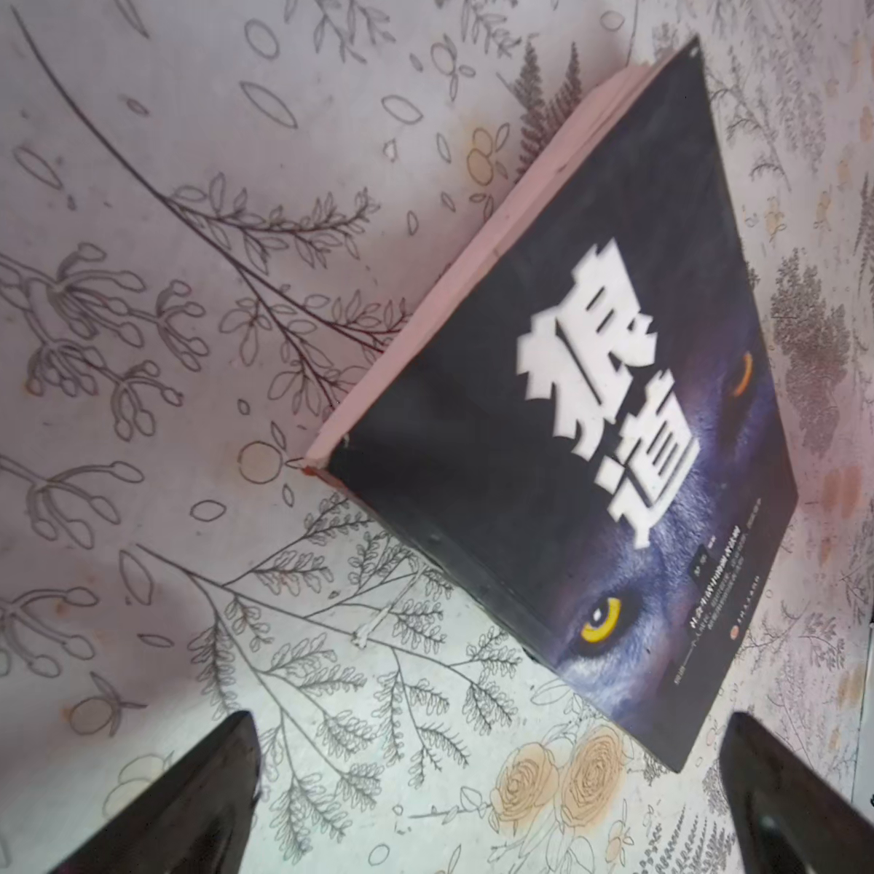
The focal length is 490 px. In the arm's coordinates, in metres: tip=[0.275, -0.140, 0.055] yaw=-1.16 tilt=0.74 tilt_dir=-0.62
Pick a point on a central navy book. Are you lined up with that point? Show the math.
Central navy book: at (558, 435)
Spot straight below the gripper: (377, 646)
Error right in the image: about 0.047 m
Error up in the image: about 0.052 m
Image right, in the arm's axes = (cos(yaw), sin(yaw)) = (cos(-1.16), sin(-1.16)) = (0.399, -0.917)
Image up, in the arm's axes = (-sin(yaw), cos(yaw)) = (0.917, 0.399)
Move = error right * image right + error up * image up = 0.047 * (0.399, -0.917) + 0.052 * (0.917, 0.399) = (0.066, -0.022) m
Target = tip + move = (0.275, -0.140) + (0.066, -0.022) = (0.341, -0.162) m
Distance to move = sqrt(0.066^2 + (-0.022)^2) = 0.070 m
Lined up (within 0.02 m)? 0.070 >= 0.02, so no
